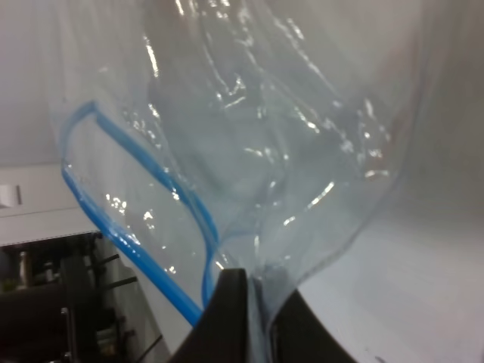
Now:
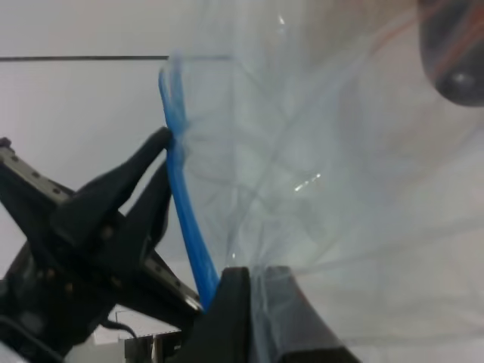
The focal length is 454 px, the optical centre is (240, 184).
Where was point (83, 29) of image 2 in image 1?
out of view
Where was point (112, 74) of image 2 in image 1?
out of view
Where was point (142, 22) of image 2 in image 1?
out of view
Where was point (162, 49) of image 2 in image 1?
out of view
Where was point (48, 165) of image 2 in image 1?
out of view
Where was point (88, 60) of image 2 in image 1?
out of view
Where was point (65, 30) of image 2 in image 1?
out of view
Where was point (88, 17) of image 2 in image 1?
out of view
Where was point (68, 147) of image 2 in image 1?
out of view
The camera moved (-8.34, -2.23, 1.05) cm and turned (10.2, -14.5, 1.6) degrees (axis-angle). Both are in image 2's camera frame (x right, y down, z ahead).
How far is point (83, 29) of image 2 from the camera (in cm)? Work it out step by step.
Same point in image 1: out of view, so can't triangulate
Depth ≈ 77.7 cm
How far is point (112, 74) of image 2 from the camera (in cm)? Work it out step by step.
Same point in image 1: out of view, so can't triangulate
Depth ≈ 82.7 cm
